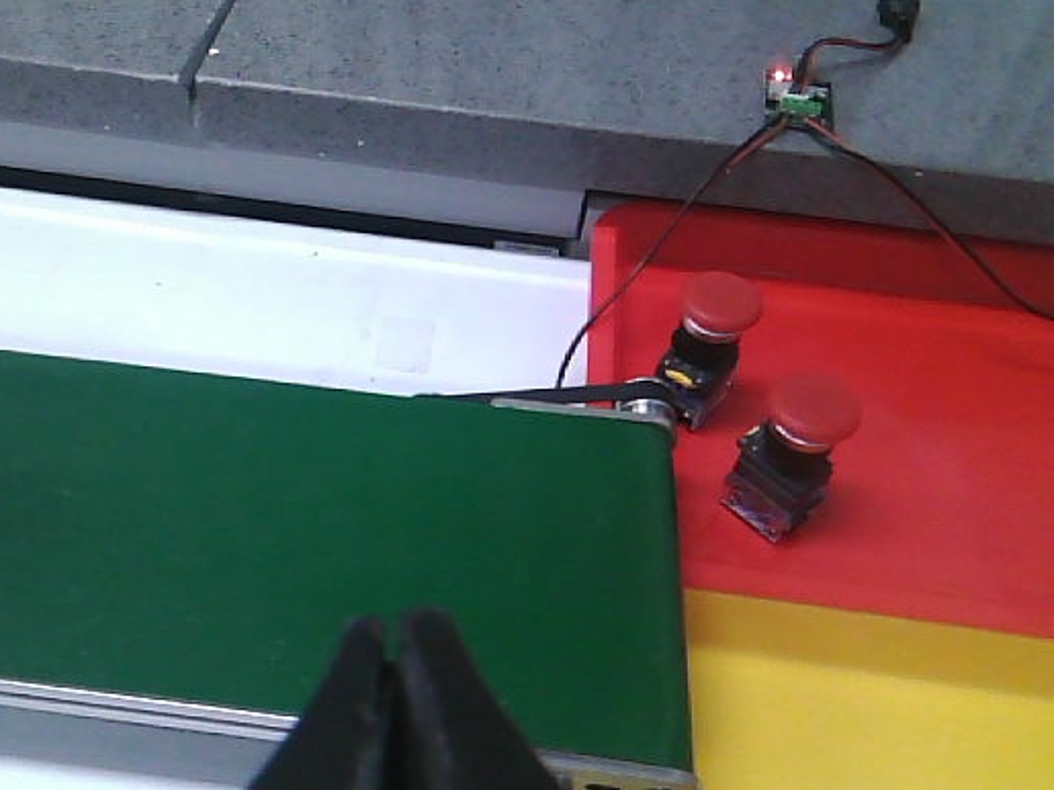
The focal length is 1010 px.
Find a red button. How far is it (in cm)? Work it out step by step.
Position in the image: (815, 410)
Edge pixels: (784, 381), (842, 438)
Span in pixels = √((842 − 784)² + (438 − 381)²) = 81 px
Physical span ≈ 3.4 cm
Depth = focal length × physical span ÷ span in pixels = 1010 × 3.4 ÷ 81 = 42.4 cm
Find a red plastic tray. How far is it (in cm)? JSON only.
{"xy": [934, 524], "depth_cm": 48.0}
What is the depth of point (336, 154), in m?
0.560
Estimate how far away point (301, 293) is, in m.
0.572
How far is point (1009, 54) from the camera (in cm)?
58.4
